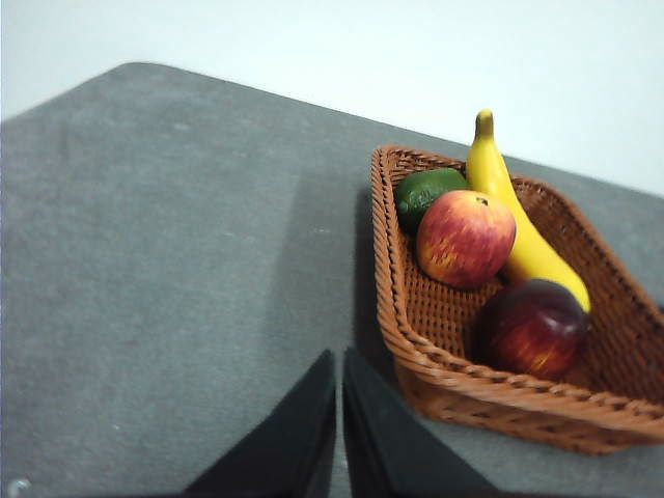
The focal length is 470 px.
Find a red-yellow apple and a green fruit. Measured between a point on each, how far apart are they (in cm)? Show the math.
Red-yellow apple: pixel (467, 232), depth ≈ 32.8 cm
Green fruit: pixel (420, 187), depth ≈ 39.3 cm
Gap in the image plane ≈ 4.6 cm
Depth gap = 39.3 - 32.8 = 6.5 cm
Distance = sqrt(gap in the image plane^2 + depth gap^2) = sqrt(4.6^2 + 6.5^2) = 8.0 cm
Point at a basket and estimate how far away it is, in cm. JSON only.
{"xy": [605, 409], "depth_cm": 22.0}
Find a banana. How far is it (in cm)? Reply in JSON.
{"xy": [533, 258], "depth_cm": 36.0}
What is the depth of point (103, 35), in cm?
64.3
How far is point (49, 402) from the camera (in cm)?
21.5
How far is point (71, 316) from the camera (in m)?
0.257
